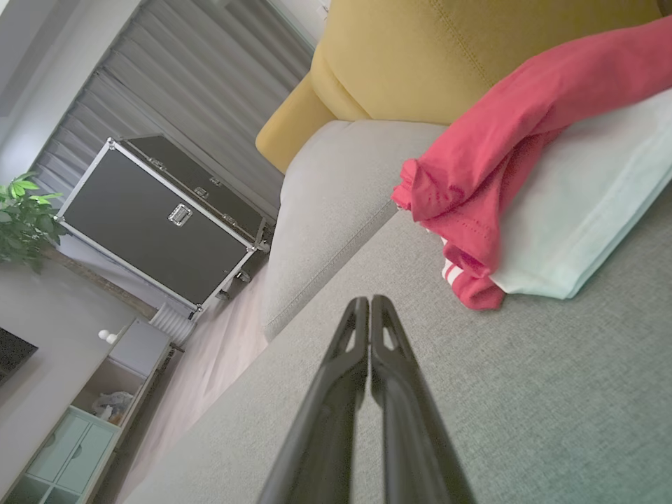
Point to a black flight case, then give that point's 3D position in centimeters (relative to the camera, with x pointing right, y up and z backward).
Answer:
[163,216], at (-122.7, 24.8, -259.3)

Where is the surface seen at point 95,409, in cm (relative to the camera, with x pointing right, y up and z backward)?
(-164.6, -107.7, -237.9)

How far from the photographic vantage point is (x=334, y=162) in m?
1.111

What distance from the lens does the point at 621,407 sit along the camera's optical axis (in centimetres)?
11.9

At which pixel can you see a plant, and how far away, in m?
(5, 221), 2.702 m

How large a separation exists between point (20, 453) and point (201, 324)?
4.874ft

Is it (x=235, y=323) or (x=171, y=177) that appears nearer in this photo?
(x=235, y=323)

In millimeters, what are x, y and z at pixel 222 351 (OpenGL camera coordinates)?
(-689, -608, -2117)

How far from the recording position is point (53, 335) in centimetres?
270.0

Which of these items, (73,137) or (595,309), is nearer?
(595,309)

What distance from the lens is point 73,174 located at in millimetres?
3512

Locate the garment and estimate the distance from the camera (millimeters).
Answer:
[576,161], 176 millimeters

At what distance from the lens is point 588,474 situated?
0.373ft

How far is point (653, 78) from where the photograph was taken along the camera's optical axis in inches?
6.06

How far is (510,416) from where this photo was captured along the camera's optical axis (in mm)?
149

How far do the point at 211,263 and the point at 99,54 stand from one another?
2.102 meters

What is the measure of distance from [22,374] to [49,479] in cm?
93.2

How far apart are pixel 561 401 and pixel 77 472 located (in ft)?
8.211

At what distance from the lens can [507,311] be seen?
0.188 metres
